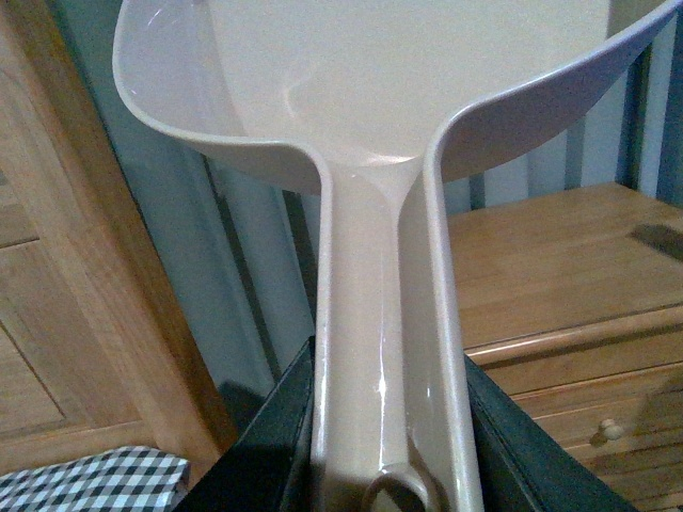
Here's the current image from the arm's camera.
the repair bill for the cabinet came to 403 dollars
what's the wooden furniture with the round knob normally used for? it's used for storing things like clothes in its drawers.
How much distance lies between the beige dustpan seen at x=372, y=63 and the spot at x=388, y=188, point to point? Roughly 10.2 cm.
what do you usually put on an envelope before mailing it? a stamp
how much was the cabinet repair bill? 403 dollars
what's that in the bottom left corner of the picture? a checked cloth
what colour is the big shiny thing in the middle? beige
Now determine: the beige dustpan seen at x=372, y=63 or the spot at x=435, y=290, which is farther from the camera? The beige dustpan seen at x=372, y=63.
